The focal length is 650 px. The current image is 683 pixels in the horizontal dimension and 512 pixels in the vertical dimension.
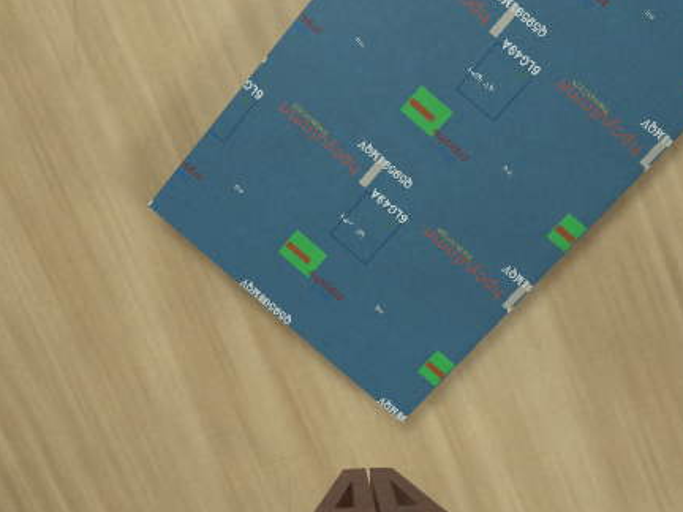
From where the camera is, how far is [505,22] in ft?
0.712

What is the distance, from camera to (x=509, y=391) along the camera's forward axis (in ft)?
0.847

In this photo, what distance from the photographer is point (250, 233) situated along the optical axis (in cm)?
24.2

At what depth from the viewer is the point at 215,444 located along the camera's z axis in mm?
276

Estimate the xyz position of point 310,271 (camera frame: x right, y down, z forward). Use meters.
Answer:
(-0.011, 0.005, 0.243)

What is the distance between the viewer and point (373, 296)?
243mm

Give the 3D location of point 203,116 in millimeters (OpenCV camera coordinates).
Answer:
(-53, -54, 246)

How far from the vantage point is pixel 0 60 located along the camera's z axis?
24.9 centimetres

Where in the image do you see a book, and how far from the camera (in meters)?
[456, 106], 0.225 meters

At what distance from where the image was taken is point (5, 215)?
26.3 cm

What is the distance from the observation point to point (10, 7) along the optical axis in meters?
0.244
